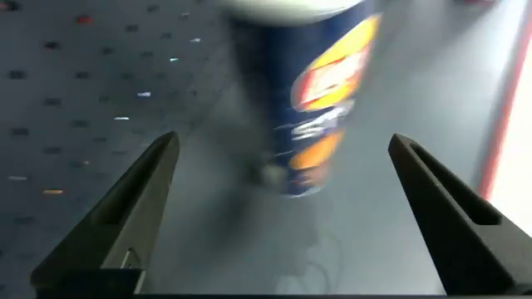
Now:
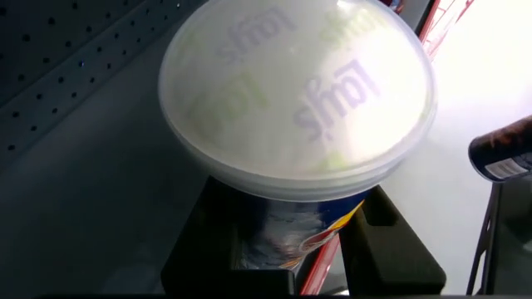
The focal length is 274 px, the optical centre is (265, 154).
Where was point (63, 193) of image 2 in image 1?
[210, 198]
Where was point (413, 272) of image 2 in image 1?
on the gripper
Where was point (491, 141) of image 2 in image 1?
out of view
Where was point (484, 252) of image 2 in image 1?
out of view
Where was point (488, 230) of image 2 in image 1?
out of view
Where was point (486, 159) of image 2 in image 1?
out of view
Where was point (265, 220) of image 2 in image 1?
on the gripper
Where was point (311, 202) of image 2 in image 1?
on the gripper
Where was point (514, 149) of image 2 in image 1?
out of view
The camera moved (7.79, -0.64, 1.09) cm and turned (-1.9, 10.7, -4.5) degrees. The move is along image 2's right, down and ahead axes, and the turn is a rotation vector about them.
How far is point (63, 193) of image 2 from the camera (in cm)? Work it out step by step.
Match in image 1: (210, 198)
Lens distortion: small
Without the rotation = (210, 198) rotated by (1.9, -10.7, 4.5) degrees = (151, 184)
Shift in x = 151 - 63 = 88 px
Pixels from centre = 151 - 265 = -114 px
Depth = (focal length * move right - pixels from centre * move ahead) / shift = (274 * 7.79 - (-114) * 1.09) / 88 = (2134.46 - (-124.26)) / 88 = 2258.72 / 88 = 25.7 cm
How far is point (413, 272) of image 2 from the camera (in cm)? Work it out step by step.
Match in image 1: it moves with the camera, so can't triangulate
Depth ~ 6.8 cm
